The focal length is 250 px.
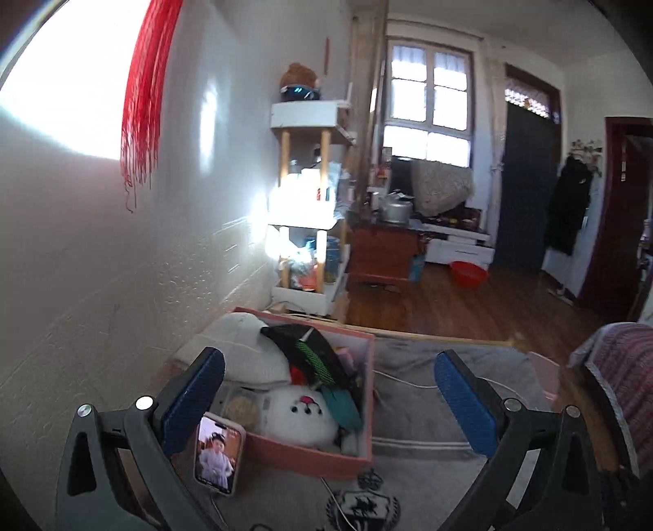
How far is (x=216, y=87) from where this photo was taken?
0.360m

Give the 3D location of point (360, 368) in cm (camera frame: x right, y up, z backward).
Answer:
(7.2, -19.5, -50.6)

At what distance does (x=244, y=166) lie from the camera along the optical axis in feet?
1.821

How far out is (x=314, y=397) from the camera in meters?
0.374

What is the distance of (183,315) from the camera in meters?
0.419

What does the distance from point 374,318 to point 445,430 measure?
1.070 metres

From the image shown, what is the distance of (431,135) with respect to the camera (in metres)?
2.125

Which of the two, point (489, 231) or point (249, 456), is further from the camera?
point (489, 231)

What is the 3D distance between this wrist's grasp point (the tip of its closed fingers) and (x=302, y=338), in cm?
33.6

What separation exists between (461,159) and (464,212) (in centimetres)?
56.7

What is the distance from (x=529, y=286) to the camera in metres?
1.971

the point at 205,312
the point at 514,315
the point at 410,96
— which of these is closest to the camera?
the point at 205,312

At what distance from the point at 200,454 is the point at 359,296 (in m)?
1.493

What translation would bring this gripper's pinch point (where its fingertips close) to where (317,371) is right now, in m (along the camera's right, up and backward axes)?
(-0.014, -0.122, -0.262)

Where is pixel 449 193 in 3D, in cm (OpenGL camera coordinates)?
(117.5, 79.0, -212.7)

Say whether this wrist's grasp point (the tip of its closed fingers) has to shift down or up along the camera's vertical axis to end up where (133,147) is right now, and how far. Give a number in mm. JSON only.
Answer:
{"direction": "up", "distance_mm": 189}

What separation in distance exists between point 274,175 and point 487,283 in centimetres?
210.9

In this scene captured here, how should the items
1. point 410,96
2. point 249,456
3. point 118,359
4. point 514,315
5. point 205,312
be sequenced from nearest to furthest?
point 118,359, point 249,456, point 205,312, point 514,315, point 410,96

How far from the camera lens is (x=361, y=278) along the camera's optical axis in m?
1.715

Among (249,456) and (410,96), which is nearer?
(249,456)

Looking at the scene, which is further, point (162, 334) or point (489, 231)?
point (489, 231)

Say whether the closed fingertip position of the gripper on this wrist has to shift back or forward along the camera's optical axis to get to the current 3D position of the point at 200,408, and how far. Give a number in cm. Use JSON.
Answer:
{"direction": "back", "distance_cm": 5.4}

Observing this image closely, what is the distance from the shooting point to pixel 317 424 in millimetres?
340

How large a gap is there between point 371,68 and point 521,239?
234.1cm

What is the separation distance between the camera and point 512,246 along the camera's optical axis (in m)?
2.244

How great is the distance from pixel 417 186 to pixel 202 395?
8.070 feet

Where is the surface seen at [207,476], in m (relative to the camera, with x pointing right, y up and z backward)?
(-0.187, -0.315, -0.268)
